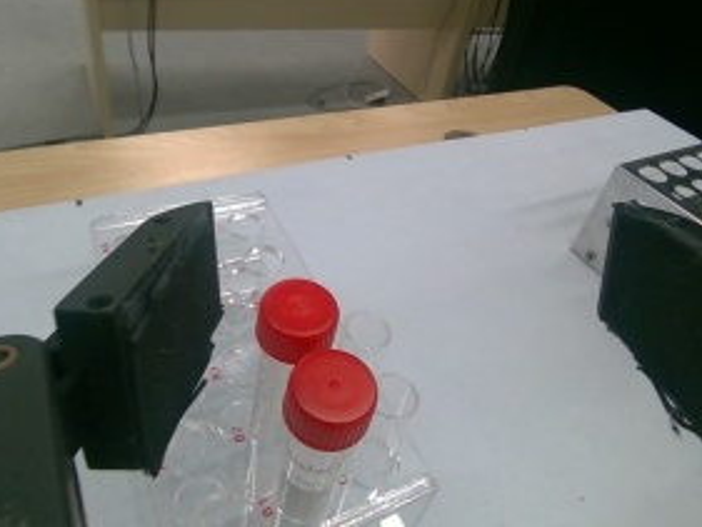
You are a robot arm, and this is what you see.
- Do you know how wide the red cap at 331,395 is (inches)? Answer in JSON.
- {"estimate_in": 0.8}
